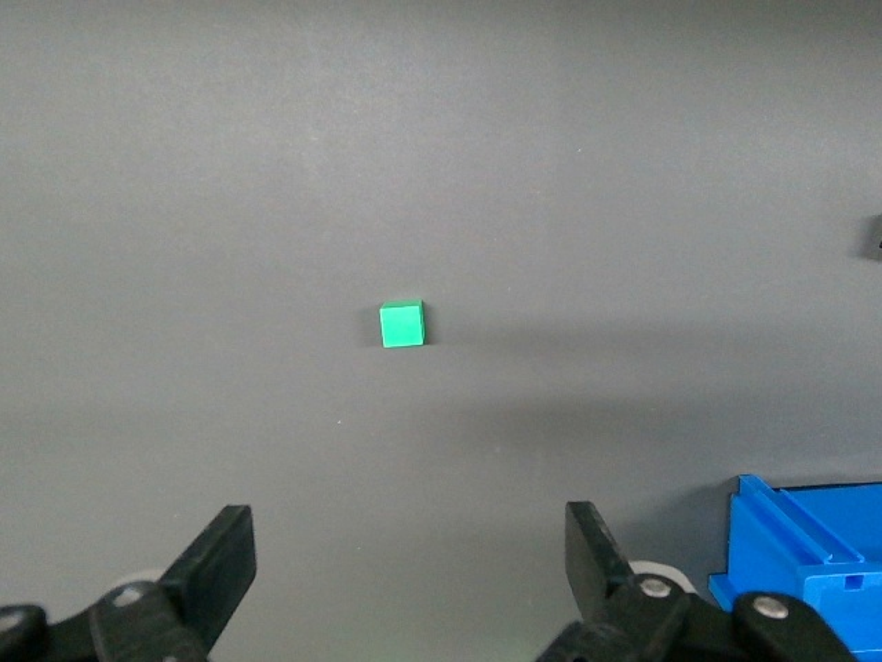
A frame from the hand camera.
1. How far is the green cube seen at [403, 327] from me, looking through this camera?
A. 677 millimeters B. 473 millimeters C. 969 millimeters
B
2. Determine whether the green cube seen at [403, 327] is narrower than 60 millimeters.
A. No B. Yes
B
